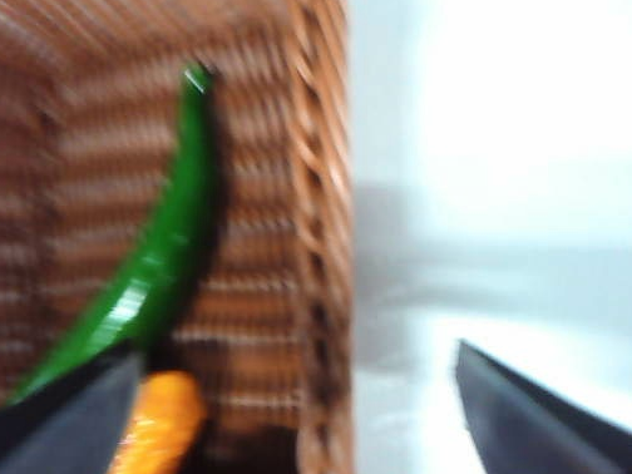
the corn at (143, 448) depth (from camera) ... 0.17 metres
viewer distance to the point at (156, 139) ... 0.23 metres
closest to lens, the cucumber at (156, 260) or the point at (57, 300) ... the cucumber at (156, 260)
